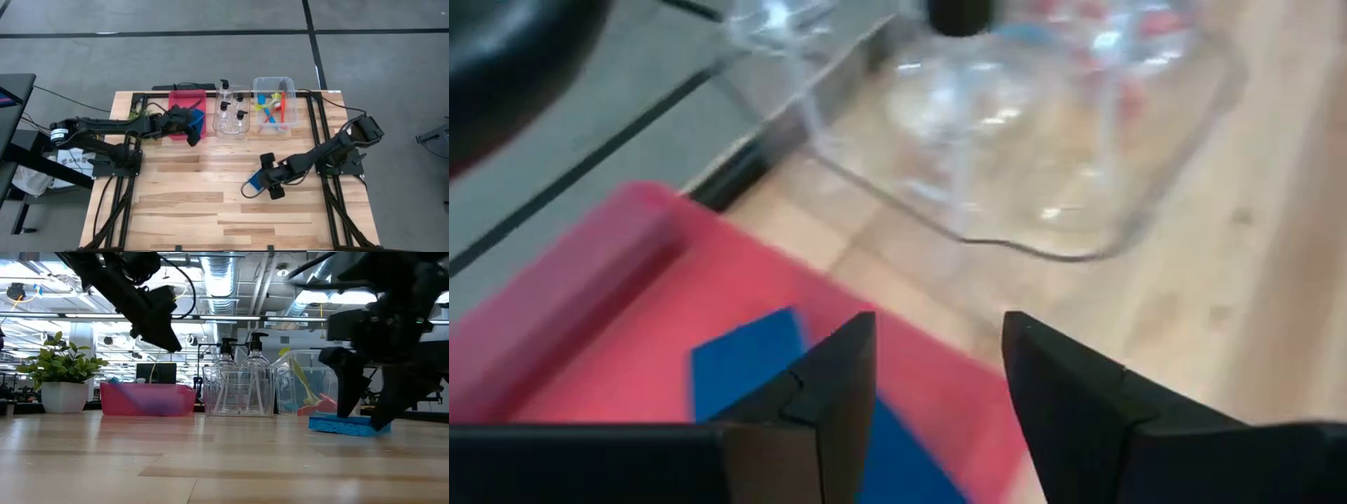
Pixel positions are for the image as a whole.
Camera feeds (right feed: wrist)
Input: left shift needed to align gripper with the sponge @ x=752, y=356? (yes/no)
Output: yes
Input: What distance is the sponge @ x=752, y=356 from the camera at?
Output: 25.0 cm
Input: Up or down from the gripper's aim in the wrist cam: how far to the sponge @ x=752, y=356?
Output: down by 8.2 cm
